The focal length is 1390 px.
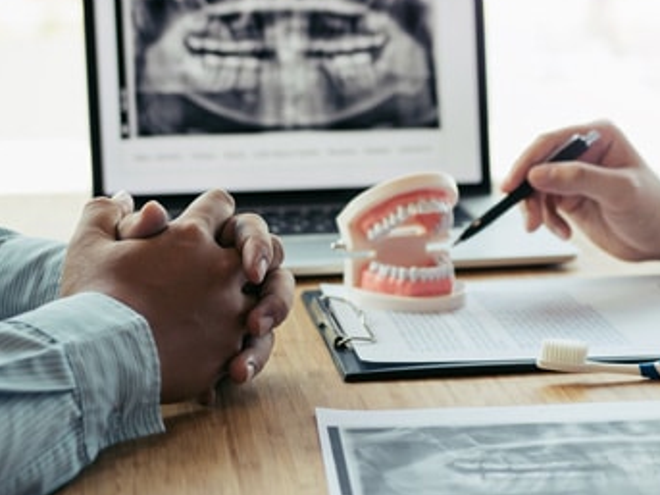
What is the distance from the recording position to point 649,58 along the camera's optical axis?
11.7 ft

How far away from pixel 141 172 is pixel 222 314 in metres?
0.64

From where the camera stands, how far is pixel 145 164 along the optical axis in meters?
1.55

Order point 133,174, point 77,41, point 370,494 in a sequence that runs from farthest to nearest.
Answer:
point 77,41 → point 133,174 → point 370,494

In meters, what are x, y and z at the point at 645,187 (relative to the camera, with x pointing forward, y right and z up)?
(1.29, 0.30, 0.06)

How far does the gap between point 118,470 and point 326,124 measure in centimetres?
83

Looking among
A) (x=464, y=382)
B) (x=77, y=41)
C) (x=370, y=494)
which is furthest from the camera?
(x=77, y=41)

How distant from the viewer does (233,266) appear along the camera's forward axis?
3.17ft

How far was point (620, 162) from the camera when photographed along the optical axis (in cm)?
133

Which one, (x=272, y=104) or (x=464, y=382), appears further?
(x=272, y=104)

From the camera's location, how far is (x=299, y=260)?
51.8 inches

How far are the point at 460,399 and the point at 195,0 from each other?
79cm

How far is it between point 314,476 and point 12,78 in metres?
2.65

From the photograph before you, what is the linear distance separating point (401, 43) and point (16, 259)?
2.11 ft

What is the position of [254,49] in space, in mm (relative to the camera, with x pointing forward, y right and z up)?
(1578, -85, 224)

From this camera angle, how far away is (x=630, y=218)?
1.29 meters

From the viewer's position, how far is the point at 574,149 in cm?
130

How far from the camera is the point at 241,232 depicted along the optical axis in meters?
1.00

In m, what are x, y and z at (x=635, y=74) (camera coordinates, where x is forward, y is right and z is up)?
(3.61, 0.80, 0.45)

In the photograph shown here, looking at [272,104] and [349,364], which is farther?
[272,104]

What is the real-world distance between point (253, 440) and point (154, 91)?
772mm

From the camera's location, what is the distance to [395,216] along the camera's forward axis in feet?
3.84

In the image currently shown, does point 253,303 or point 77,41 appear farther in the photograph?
point 77,41
